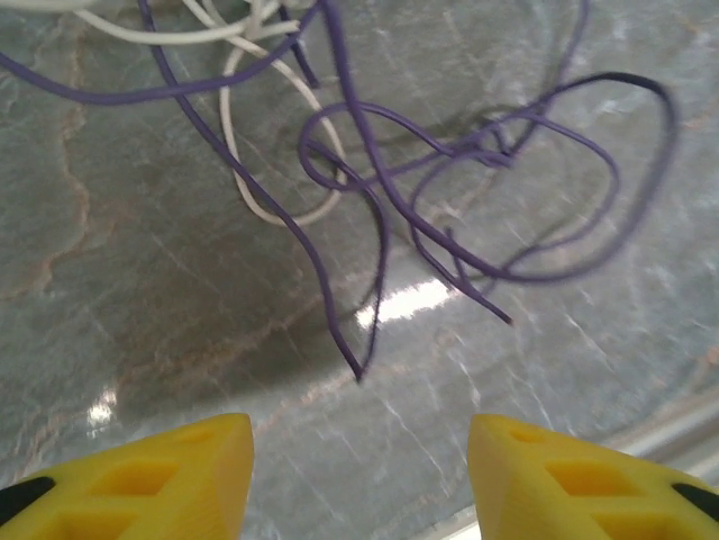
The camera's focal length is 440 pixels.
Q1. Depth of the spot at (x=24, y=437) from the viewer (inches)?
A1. 4.0 inches.

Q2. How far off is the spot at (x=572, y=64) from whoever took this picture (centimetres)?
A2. 13.0 centimetres.

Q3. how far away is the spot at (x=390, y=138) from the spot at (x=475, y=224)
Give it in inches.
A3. 1.4 inches.

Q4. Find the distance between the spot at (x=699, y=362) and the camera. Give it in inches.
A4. 7.1 inches.

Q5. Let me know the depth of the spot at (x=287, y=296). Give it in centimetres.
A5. 11.6 centimetres.

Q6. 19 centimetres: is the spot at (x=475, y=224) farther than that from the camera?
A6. No.

